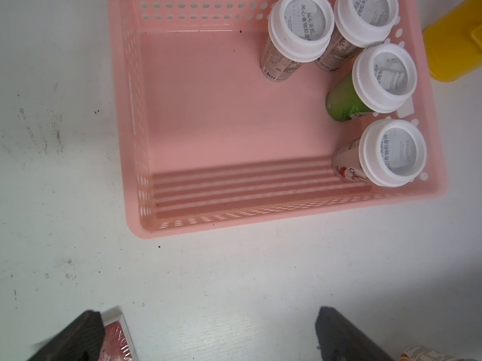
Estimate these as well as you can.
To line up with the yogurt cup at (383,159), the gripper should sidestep right.
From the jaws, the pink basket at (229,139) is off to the right as seen in the photo.
